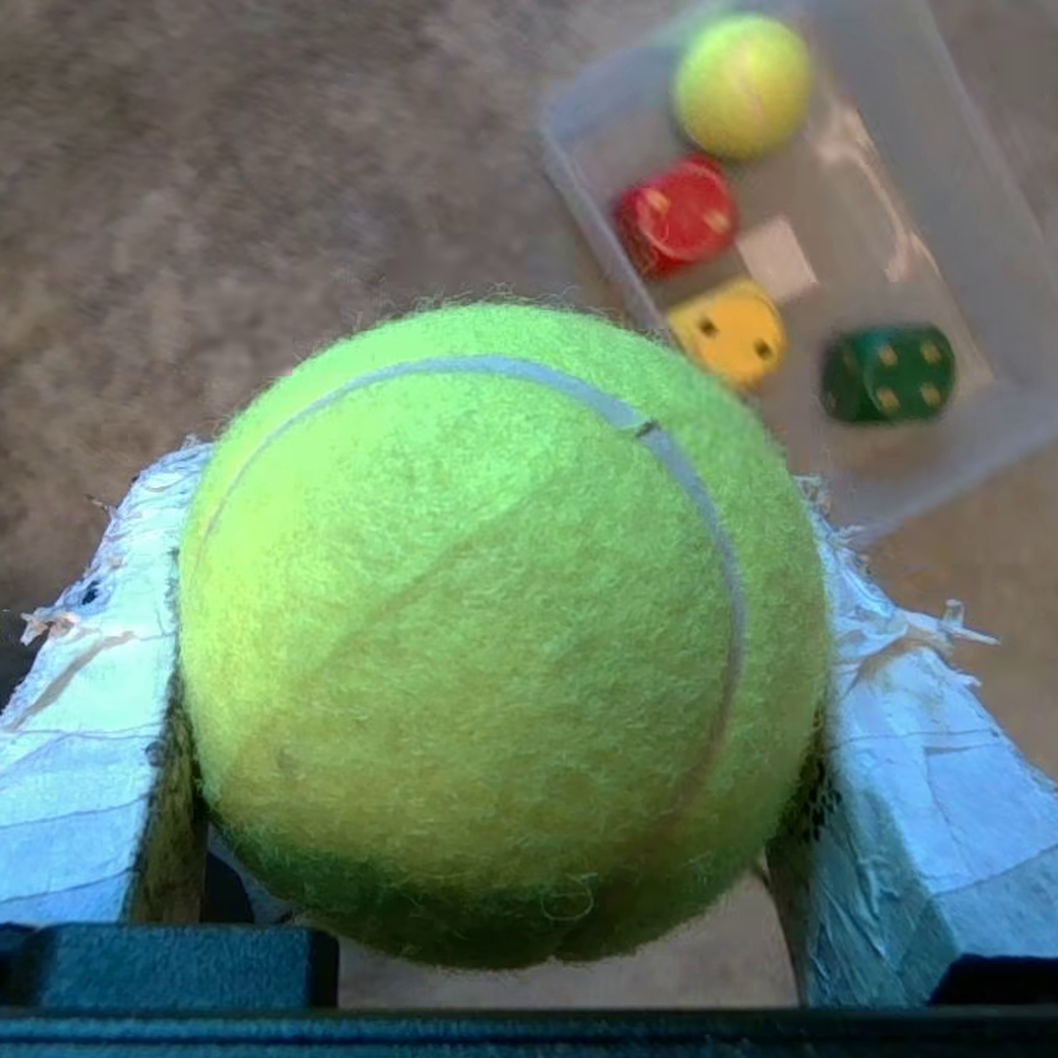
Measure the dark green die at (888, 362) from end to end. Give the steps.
Actual size ≈ 4.8 cm
Edge pixels: (888, 328), (888, 422)
Size in the image = 422 − 328 = 94 px
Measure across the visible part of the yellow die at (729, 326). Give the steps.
Actual size ≈ 5.3 cm
Edge pixels: (703, 294), (768, 373)
Size in the image = √((768 − 703)² + (373 − 294)²) = 102 px
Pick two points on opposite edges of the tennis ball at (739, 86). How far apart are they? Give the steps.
Actual size ≈ 6.4 cm
Edge pixels: (677, 76), (809, 98)
Size in the image = √((809 − 677)² + (98 − 76)²) = 134 px
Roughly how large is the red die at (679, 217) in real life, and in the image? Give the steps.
Actual size ≈ 5.5 cm
Edge pixels: (625, 245), (729, 193)
Size in the image = √((729 − 625)² + (245 − 193)²) = 116 px
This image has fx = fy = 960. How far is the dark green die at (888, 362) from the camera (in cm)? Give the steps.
Depth = focal length × actual size ÷ size in the image = 960 × 4.8 ÷ 94 = 49.0 cm
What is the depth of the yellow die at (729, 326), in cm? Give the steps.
Depth = focal length × actual size ÷ size in the image = 960 × 5.3 ÷ 102 = 49.9 cm
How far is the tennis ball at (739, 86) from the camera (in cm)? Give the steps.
Depth = focal length × actual size ÷ size in the image = 960 × 6.4 ÷ 134 = 45.9 cm
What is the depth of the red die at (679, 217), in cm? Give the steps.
Depth = focal length × actual size ÷ size in the image = 960 × 5.5 ÷ 116 = 45.5 cm
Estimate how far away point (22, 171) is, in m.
0.530
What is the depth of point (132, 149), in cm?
52.7
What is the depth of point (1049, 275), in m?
0.533
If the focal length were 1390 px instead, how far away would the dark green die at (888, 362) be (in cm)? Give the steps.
Depth = focal length × actual size ÷ size in the image = 1390 × 4.8 ÷ 94 = 71.0 cm
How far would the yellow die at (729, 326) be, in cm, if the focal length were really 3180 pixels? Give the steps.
Depth = focal length × actual size ÷ size in the image = 3180 × 5.3 ÷ 102 = 165.2 cm
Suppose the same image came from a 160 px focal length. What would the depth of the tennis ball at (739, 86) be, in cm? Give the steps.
Depth = focal length × actual size ÷ size in the image = 160 × 6.4 ÷ 134 = 7.6 cm
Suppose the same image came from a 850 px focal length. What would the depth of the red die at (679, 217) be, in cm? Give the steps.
Depth = focal length × actual size ÷ size in the image = 850 × 5.5 ÷ 116 = 40.3 cm
